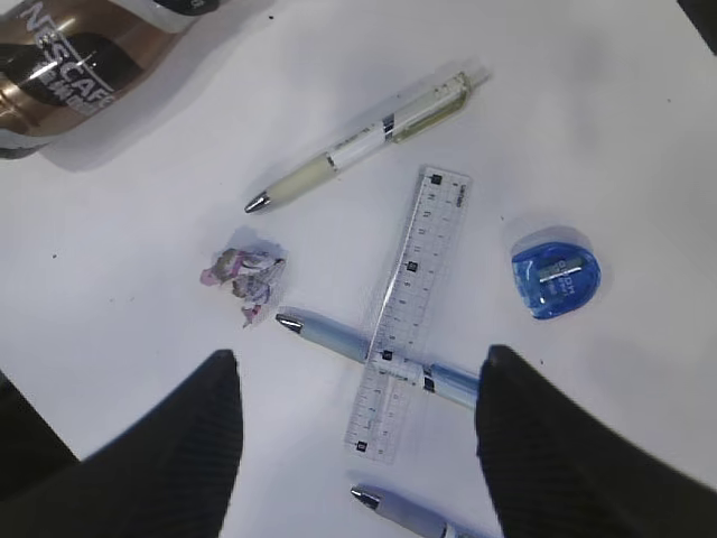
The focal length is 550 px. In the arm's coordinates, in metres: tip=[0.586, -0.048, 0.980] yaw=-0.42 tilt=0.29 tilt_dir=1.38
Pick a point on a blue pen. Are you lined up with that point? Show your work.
Blue pen: at (326, 332)
Spot straight below the gripper: (371, 244)
Offset right in the image ≈ -0.025 m
Offset up in the image ≈ -0.047 m
Image right, in the arm's axes = (cos(yaw), sin(yaw)) = (cos(-0.42), sin(-0.42)) = (0.913, -0.408)
Image up, in the arm's axes = (-sin(yaw), cos(yaw)) = (0.408, 0.913)
Move = offset right * image right + offset up * image up = -0.025 * (0.913, -0.408) + (-0.047) * (0.408, 0.913) = (-0.042, -0.033) m
Goal = tip + move = (0.586, -0.048) + (-0.042, -0.033) = (0.544, -0.081) m
Length of the move = sqrt((-0.042)^2 + (-0.033)^2) = 0.053 m
Lined up (within 0.02 m)? 0.053 >= 0.02, so no
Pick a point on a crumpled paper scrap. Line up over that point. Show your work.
Crumpled paper scrap: at (243, 272)
Spot straight below the gripper: (371, 244)
Offset right in the image ≈ -0.067 m
Offset up in the image ≈ -0.011 m
Image right, in the arm's axes = (cos(yaw), sin(yaw)) = (cos(-0.42), sin(-0.42)) = (0.913, -0.408)
Image up, in the arm's axes = (-sin(yaw), cos(yaw)) = (0.408, 0.913)
Move = offset right * image right + offset up * image up = -0.067 * (0.913, -0.408) + (-0.011) * (0.408, 0.913) = (-0.066, 0.017) m
Goal = tip + move = (0.586, -0.048) + (-0.066, 0.017) = (0.520, -0.031) m
Length of the move = sqrt((-0.066)^2 + 0.017^2) = 0.068 m
Already lined up (within 0.02 m)? 0.068 >= 0.02, so no
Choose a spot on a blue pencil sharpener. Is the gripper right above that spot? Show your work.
Blue pencil sharpener: at (555, 275)
Spot straight below the gripper: (371, 244)
Offset right in the image ≈ 0.094 m
Offset up in the image ≈ -0.013 m
Image right, in the arm's axes = (cos(yaw), sin(yaw)) = (cos(-0.42), sin(-0.42)) = (0.913, -0.408)
Image up, in the arm's axes = (-sin(yaw), cos(yaw)) = (0.408, 0.913)
Move = offset right * image right + offset up * image up = 0.094 * (0.913, -0.408) + (-0.013) * (0.408, 0.913) = (0.081, -0.050) m
Goal = tip + move = (0.586, -0.048) + (0.081, -0.050) = (0.667, -0.098) m
Length of the move = sqrt(0.081^2 + (-0.050)^2) = 0.095 m
Lined up (within 0.02 m)? 0.095 >= 0.02, so no
